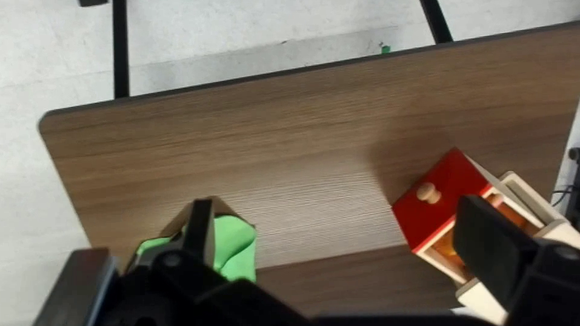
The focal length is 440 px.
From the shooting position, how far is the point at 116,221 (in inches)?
23.14

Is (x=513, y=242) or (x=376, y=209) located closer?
(x=513, y=242)

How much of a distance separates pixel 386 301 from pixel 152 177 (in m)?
0.42

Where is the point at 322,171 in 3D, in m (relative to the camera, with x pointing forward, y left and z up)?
(0.576, -0.042, -0.011)

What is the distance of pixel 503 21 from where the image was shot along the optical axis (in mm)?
1341

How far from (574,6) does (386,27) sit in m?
0.54

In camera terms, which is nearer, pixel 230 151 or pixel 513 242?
pixel 513 242

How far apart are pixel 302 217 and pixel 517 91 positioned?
30.7cm

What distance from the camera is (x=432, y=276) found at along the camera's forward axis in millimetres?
706

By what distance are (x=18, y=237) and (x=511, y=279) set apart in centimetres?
186.3

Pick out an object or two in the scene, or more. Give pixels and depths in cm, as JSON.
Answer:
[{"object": "bench", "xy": [261, 139], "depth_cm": 54.6}]

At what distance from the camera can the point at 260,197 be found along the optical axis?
58.6 cm

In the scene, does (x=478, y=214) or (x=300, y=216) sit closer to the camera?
(x=478, y=214)

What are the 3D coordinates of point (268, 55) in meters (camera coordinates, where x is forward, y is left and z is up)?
(1.315, 0.066, 0.318)

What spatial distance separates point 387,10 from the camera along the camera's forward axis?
1287 millimetres

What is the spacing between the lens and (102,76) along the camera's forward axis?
4.333 ft

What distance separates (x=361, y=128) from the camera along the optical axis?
21.70 inches

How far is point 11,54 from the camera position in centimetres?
125.5
